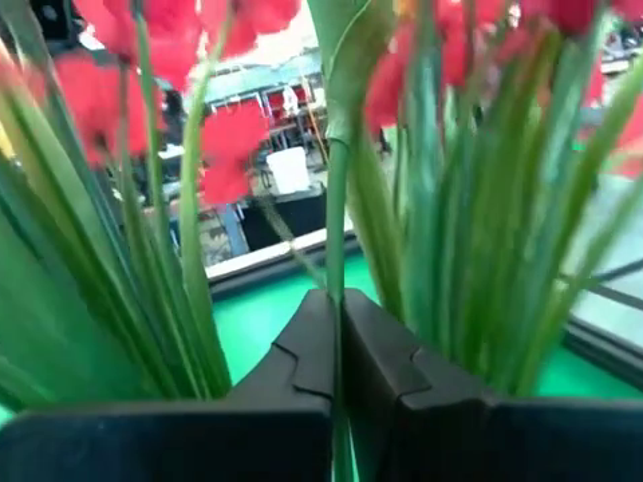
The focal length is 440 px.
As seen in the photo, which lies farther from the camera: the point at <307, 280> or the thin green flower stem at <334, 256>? The point at <307, 280>.
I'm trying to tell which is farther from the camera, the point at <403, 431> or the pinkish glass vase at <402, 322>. Not found.
